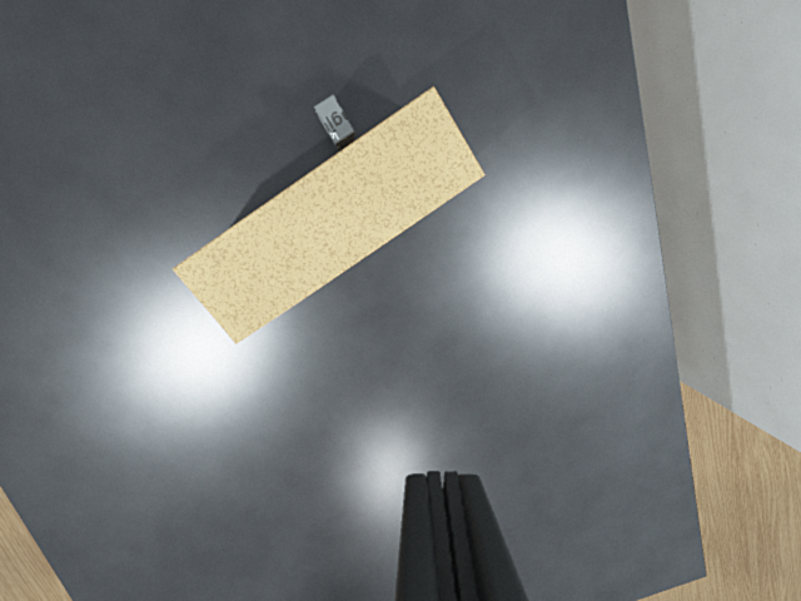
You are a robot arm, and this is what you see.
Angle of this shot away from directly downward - 15 deg
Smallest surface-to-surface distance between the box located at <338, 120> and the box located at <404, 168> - 0.3 in
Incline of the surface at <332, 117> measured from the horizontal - 0 deg
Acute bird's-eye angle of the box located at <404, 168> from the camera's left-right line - 34 deg
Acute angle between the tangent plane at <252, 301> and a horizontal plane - 0 deg
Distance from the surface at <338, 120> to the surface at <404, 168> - 2.3 in
